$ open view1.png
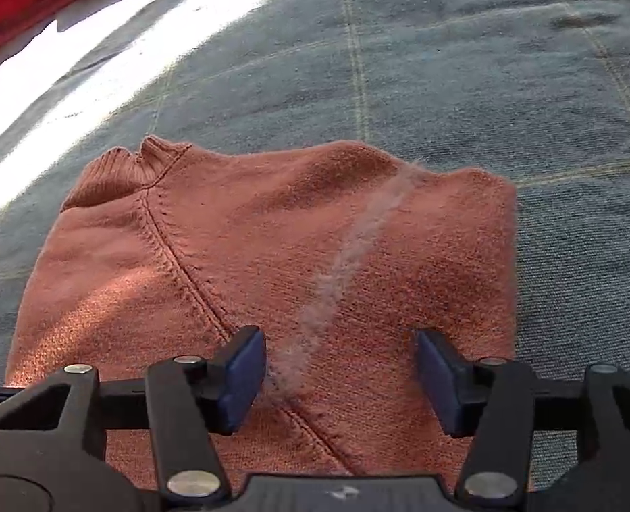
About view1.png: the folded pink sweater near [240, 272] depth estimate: 8 in
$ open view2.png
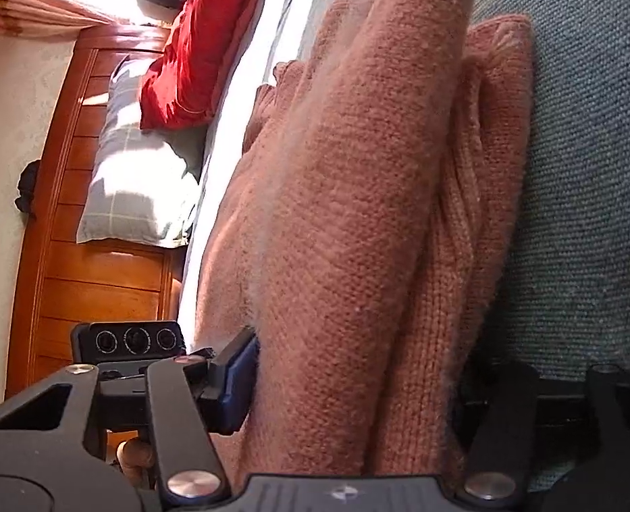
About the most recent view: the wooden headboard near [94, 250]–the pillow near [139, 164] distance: 12 in
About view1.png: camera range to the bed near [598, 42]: 10 in
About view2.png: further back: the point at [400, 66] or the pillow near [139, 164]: the pillow near [139, 164]
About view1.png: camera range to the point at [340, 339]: 7 in
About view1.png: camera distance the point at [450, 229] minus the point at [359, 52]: -5 in
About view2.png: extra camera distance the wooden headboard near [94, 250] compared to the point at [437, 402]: 56 in
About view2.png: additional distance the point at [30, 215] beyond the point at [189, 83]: 12 in
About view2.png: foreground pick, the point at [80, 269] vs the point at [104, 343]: the point at [104, 343]
